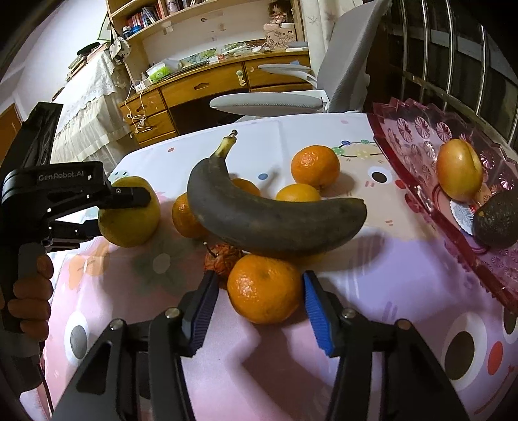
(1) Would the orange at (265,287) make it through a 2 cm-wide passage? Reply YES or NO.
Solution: NO
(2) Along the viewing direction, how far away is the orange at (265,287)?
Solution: 0.101 m
